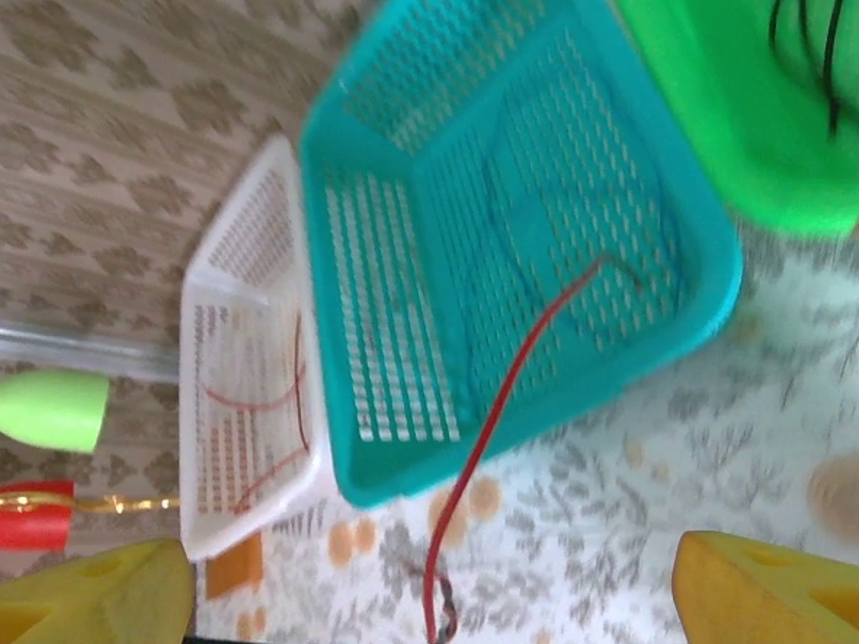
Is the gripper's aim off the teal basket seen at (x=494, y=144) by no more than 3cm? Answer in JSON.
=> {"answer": false}
